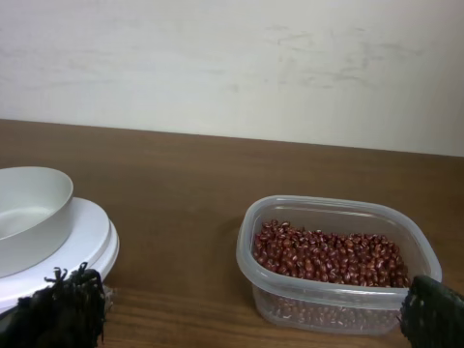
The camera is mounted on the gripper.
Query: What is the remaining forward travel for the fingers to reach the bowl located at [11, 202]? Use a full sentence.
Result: Depth-wise, along the approach, the bowl located at [11, 202] lies in front of the fingers by 0.20 metres.
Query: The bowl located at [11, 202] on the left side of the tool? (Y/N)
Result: Y
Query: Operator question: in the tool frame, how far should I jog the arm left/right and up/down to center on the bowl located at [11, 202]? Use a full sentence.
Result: To line the gripper up with the bowl located at [11, 202] in its own frame, it should move 0.25 metres left and 0.09 metres down.
